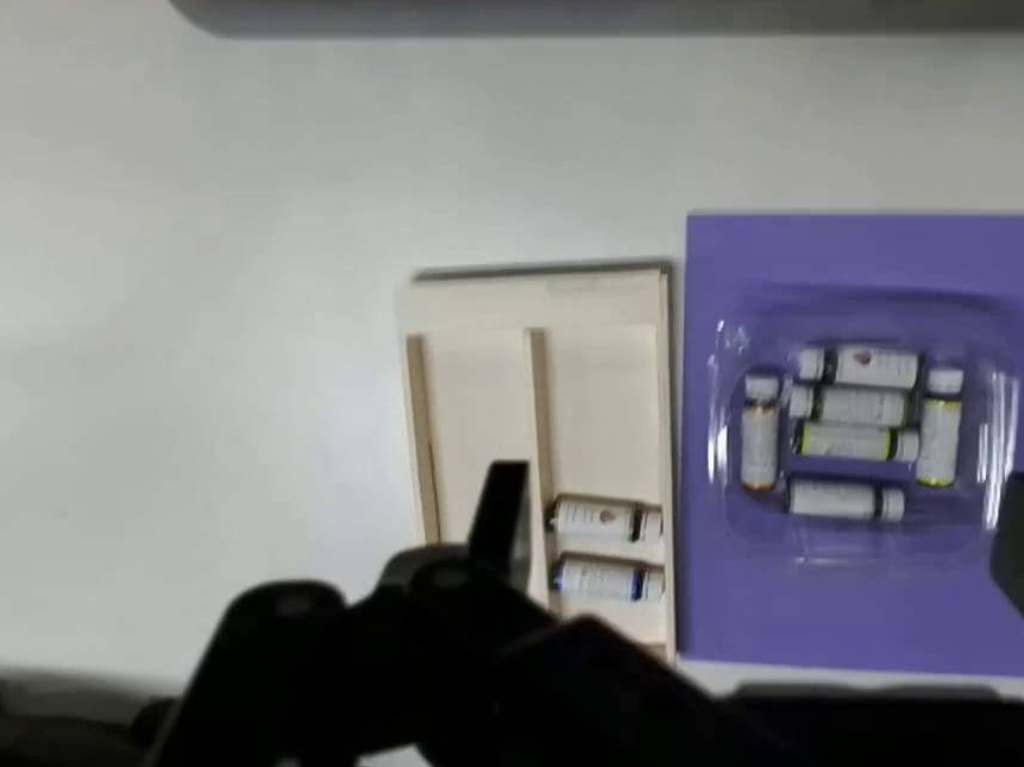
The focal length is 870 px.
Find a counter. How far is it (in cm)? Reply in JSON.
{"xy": [136, 207], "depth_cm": 62.8}
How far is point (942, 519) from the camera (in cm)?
60.0
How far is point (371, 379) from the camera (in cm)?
63.4
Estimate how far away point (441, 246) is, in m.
0.609
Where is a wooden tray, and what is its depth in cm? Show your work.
Location: (536, 301)
Opposite edges: (413, 462), (674, 458)
Size in the image = sqrt((674 - 413)^2 + (462 - 458)^2) = 261 px
Actual size ≈ 18.9 cm
Distance = focal length * actual size / size in the image = 870 * 18.9 / 261 = 63.0 cm
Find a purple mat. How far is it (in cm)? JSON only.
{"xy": [849, 623], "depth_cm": 62.9}
